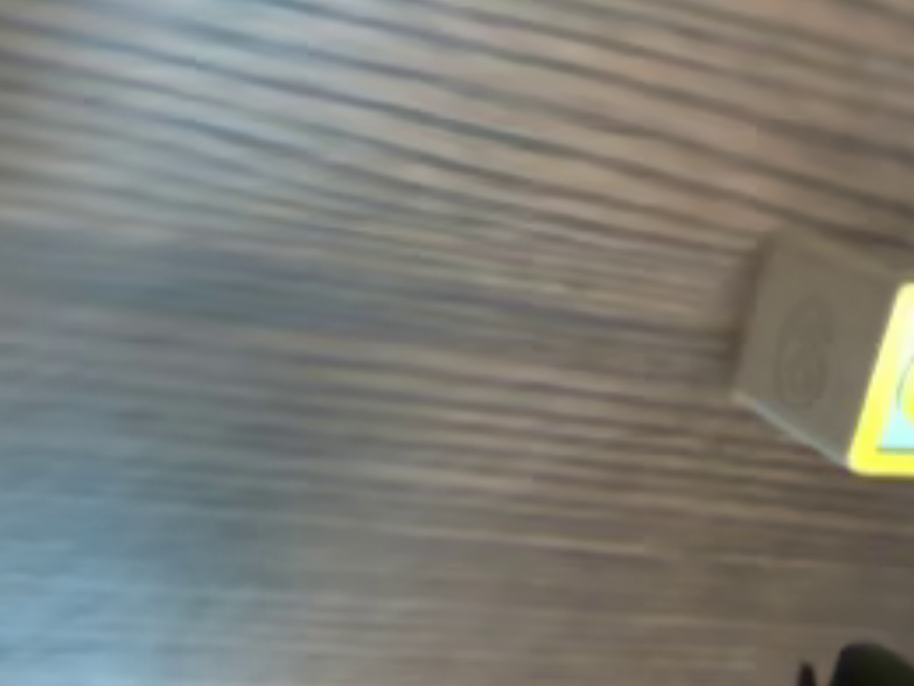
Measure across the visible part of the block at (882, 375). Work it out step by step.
Physical span ≈ 3.1 cm
Endpoints: (856, 472), (912, 270)
Apparent span = √((912 − 856)² + (472 − 270)²) = 210 px
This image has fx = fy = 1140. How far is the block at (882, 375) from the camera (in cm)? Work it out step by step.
Depth = focal length × physical span ÷ apparent span = 1140 × 3.1 ÷ 210 = 16.8 cm
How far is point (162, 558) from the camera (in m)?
0.18
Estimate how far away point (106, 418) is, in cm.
16.8
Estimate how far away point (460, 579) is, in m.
0.19
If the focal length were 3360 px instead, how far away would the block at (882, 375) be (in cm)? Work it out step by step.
Depth = focal length × physical span ÷ apparent span = 3360 × 3.1 ÷ 210 = 49.6 cm
